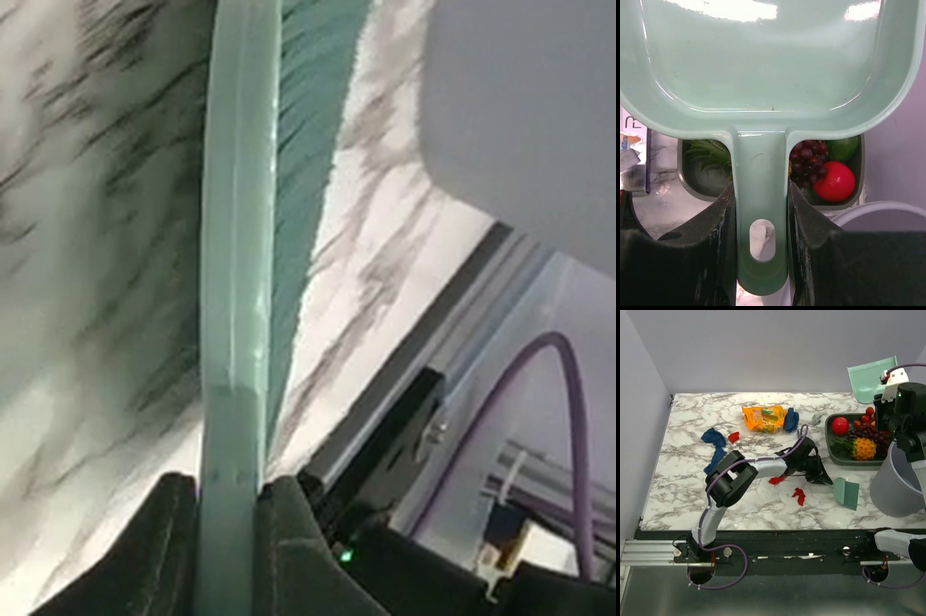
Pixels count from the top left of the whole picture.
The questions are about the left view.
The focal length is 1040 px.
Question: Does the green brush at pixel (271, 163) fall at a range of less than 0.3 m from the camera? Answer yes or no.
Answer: Yes

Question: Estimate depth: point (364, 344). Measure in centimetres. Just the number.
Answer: 35.7

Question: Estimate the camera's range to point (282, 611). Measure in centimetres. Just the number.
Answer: 8.9

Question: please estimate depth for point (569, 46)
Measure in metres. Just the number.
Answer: 0.265

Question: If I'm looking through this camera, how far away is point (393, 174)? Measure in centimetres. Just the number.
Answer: 30.9

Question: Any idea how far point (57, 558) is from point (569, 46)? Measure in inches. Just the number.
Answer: 6.9

